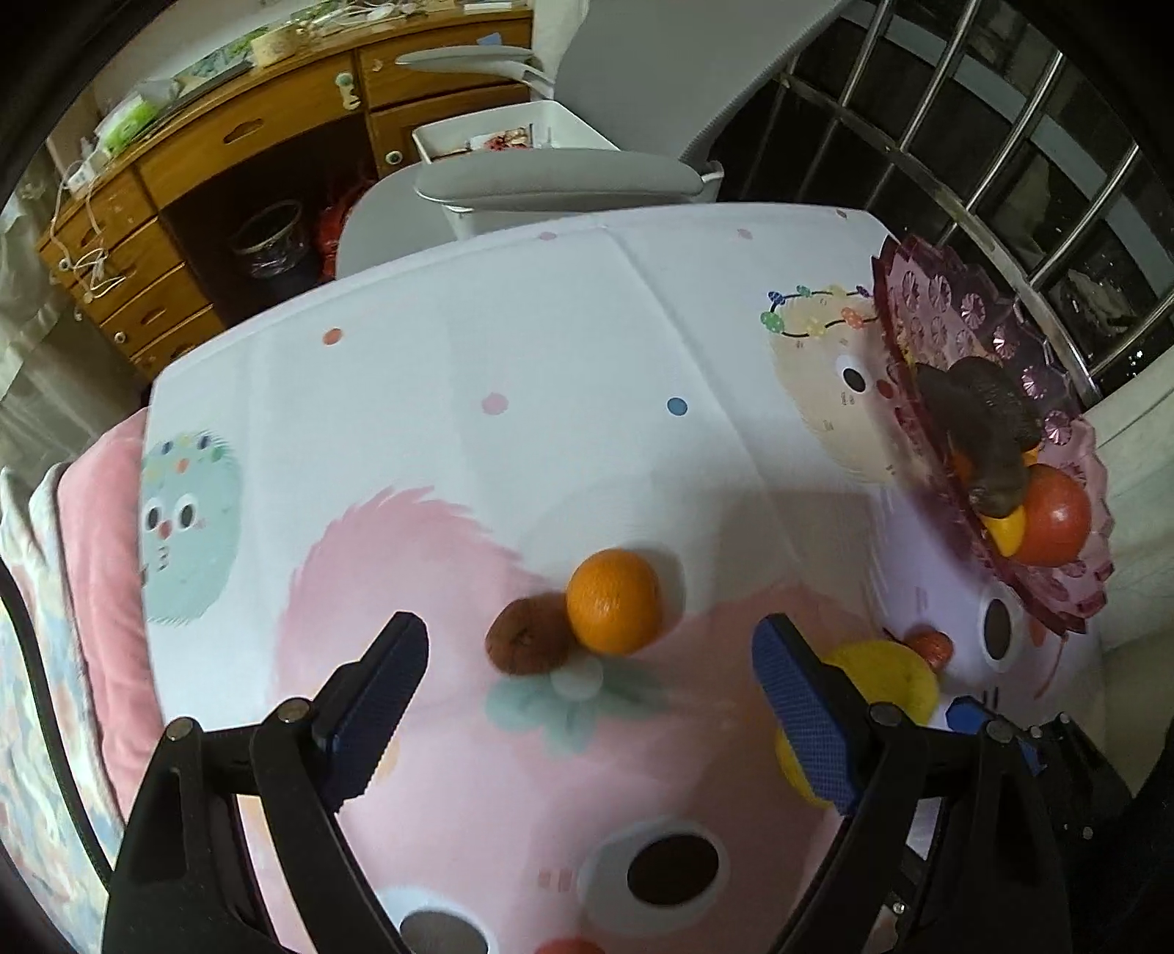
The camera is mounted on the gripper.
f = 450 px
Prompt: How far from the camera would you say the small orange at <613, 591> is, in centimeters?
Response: Approximately 15.2 cm.

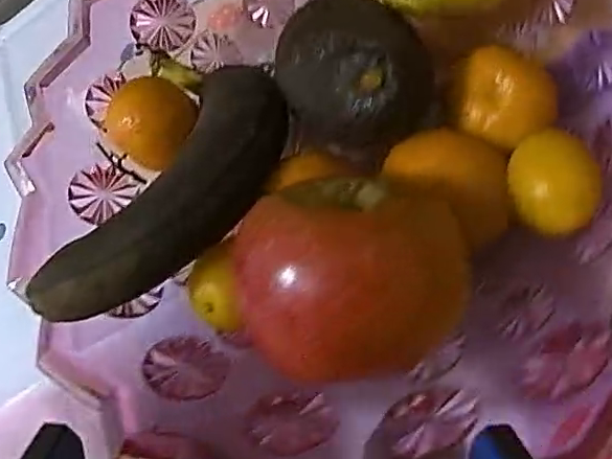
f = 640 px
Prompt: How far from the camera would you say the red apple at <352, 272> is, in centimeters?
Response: Approximately 15.5 cm.

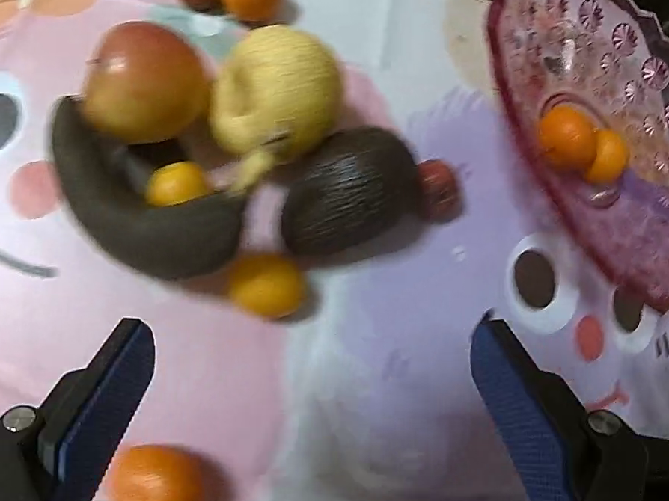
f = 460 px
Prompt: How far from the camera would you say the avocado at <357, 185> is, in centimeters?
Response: Approximately 21.4 cm.

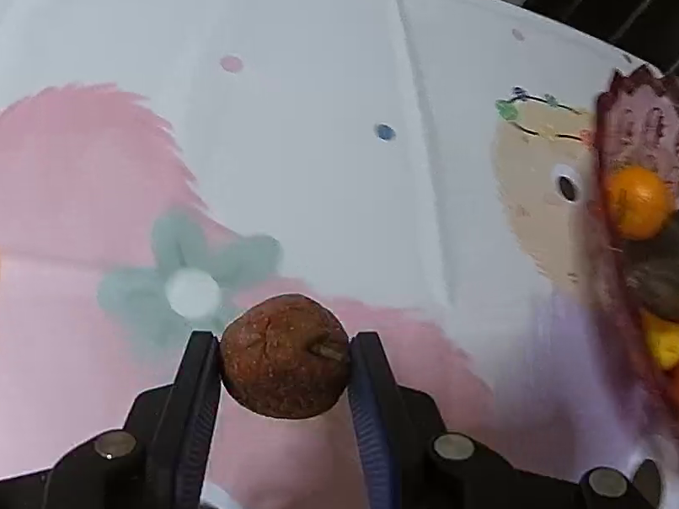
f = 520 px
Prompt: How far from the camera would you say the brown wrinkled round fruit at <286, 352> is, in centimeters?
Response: Approximately 10.7 cm.

